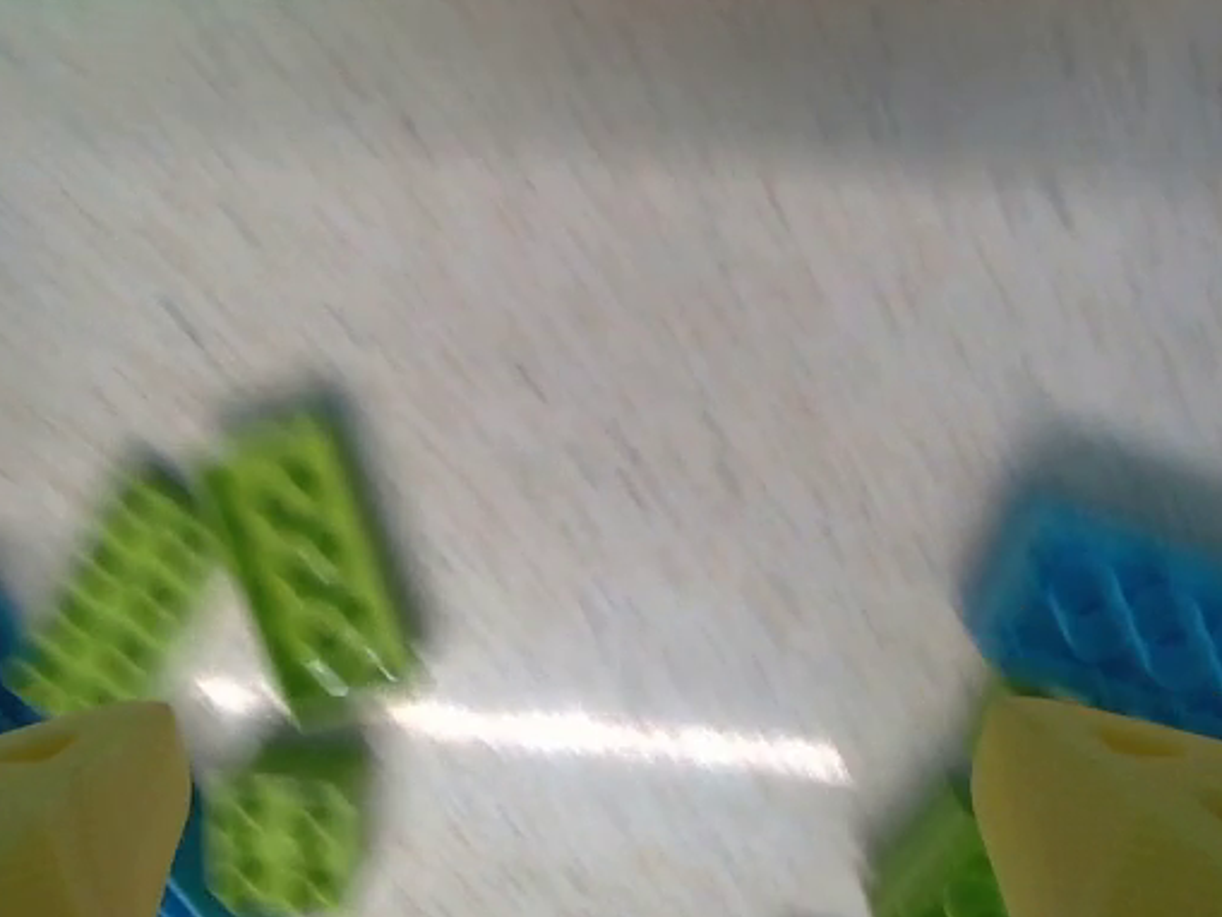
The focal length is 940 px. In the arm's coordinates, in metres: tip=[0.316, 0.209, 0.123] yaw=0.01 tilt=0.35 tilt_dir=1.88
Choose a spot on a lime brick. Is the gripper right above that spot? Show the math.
Lime brick: at (306, 546)
Spot straight below the gripper: (630, 491)
Offset right in the picture ≈ -0.071 m
Offset up in the picture ≈ -0.012 m
Picture right, in the arm's axes = (cos(yaw), sin(yaw)) = (cos(0.01), sin(0.01)) = (1.000, 0.010)
Picture up, in the arm's axes = (-sin(yaw), cos(yaw)) = (-0.010, 1.000)
Move = offset right × picture right + offset up × picture up = -0.071 × (1.000, 0.010) + (-0.012) × (-0.010, 1.000) = (-0.071, -0.013) m
New position = tip + move = (0.316, 0.209) + (-0.071, -0.013) = (0.245, 0.196) m
Length of the move = √((-0.071)² + (-0.013)²) = 0.072 m
Lined up (within 0.02 m)? 0.072 ≥ 0.02, so no
